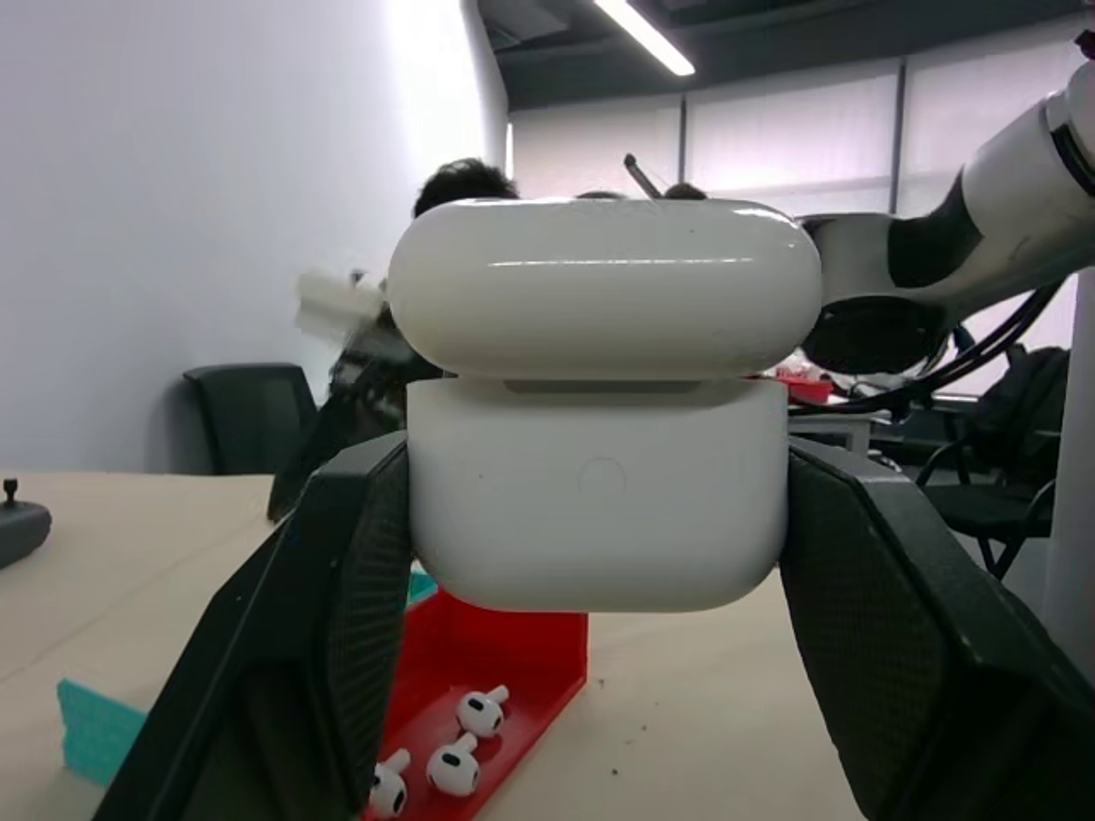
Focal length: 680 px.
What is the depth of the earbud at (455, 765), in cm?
24.5
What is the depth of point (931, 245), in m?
0.327
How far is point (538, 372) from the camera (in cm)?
8.3
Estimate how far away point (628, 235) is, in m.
0.078
